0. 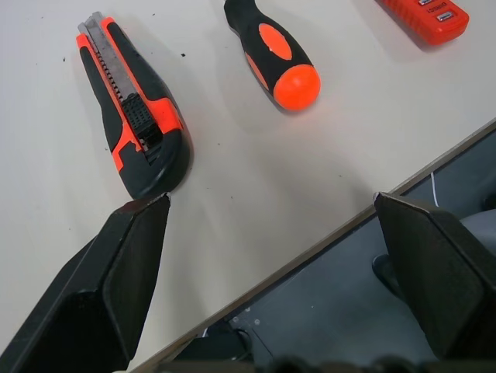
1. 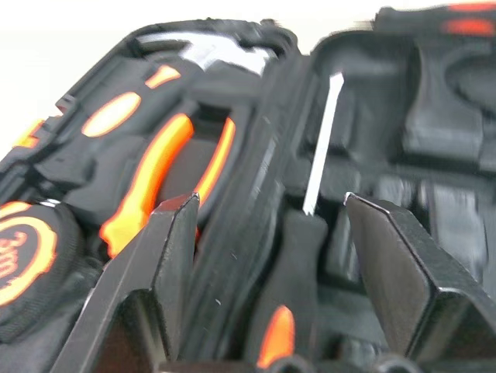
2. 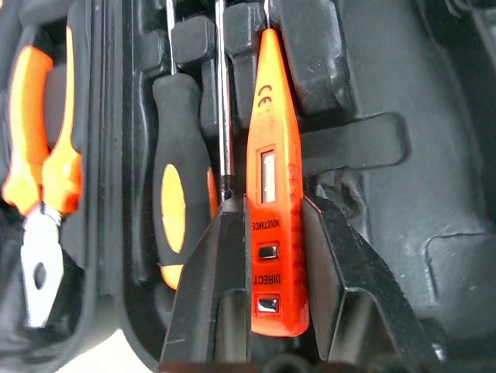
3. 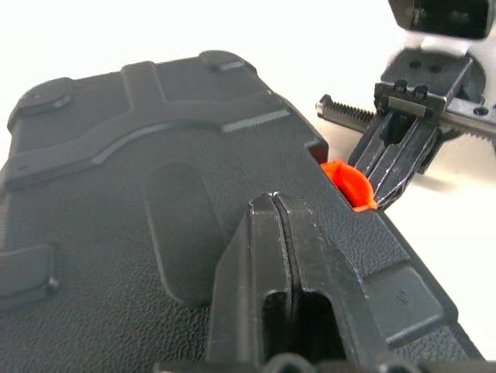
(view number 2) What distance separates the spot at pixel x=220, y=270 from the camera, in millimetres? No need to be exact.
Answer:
65 mm.
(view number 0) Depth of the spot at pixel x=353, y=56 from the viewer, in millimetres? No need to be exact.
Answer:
145 mm.
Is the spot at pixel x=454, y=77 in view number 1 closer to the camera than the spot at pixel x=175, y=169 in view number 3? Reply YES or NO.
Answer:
NO.
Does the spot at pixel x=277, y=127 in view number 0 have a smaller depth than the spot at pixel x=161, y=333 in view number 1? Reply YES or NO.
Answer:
NO.
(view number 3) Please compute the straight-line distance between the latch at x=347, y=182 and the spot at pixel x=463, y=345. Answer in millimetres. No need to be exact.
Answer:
62 mm.
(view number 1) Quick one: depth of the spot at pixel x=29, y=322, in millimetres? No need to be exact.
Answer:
120 mm.
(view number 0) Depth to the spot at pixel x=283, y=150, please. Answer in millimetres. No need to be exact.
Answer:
133 mm.
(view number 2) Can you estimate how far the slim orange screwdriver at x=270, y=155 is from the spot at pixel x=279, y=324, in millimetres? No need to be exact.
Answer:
49 mm.
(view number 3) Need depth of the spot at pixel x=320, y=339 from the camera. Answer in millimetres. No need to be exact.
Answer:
57 mm.
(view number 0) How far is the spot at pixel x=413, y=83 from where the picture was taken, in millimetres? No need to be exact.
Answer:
134 mm.
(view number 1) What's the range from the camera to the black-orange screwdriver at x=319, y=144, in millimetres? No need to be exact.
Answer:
153 mm.
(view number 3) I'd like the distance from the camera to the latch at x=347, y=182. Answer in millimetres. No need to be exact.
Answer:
120 mm.
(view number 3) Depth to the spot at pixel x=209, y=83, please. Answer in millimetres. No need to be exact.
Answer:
158 mm.
